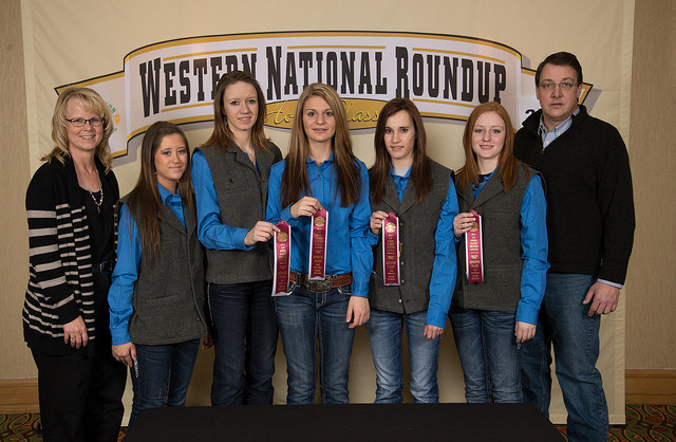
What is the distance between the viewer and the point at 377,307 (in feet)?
6.48

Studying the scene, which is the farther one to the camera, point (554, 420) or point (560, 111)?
point (554, 420)

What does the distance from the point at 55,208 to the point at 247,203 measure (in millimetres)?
643

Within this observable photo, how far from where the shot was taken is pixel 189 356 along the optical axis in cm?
194

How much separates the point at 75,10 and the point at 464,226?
2.21 metres

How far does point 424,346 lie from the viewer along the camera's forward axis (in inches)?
77.2

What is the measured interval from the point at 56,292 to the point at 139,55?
1.41 metres

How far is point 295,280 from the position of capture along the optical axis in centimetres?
189

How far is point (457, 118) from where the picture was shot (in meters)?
2.69

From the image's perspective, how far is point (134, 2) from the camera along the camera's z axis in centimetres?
264

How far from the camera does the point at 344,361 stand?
1.95 metres

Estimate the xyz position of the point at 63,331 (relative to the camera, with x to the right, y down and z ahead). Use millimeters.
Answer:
(-939, 378, 1789)

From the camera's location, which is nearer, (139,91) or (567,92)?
(567,92)

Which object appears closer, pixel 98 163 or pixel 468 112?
pixel 98 163

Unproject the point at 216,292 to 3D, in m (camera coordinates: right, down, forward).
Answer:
(-0.46, 0.27, 1.95)

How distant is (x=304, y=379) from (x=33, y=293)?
1001 mm

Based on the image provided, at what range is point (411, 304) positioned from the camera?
6.33 feet

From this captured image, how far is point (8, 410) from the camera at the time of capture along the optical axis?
2861 millimetres

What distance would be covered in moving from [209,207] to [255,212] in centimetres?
17

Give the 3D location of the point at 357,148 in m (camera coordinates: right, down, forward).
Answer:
(0.10, -0.37, 2.69)

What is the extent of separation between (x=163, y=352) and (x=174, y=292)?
8.4 inches
